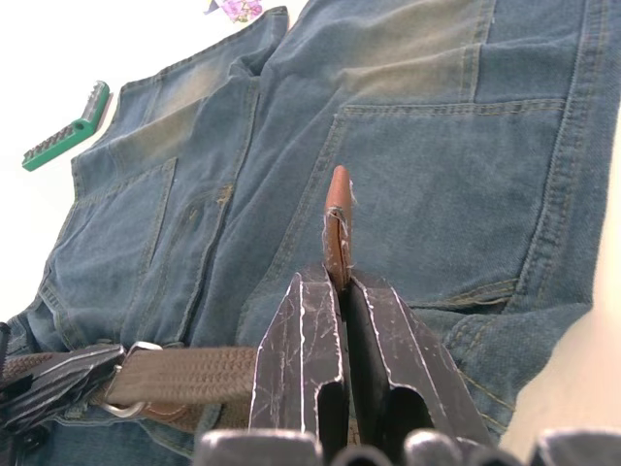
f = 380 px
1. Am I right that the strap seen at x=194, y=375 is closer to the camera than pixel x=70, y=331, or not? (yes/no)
Yes
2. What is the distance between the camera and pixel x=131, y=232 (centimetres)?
Maybe 33.8 centimetres.
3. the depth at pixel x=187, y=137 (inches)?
That's 14.5 inches.
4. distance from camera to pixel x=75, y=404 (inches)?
Roughly 9.2 inches.
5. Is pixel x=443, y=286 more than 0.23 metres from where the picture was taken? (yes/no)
No
